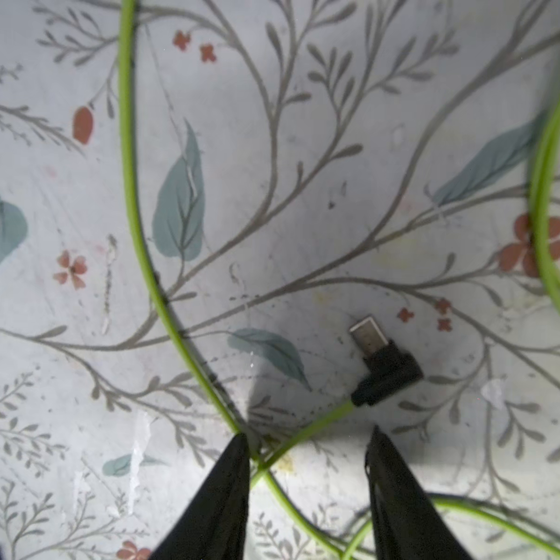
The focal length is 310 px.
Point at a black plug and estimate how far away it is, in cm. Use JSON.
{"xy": [393, 368], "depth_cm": 8.8}
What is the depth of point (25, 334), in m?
0.097
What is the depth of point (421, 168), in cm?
7.6
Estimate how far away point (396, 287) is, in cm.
8.4
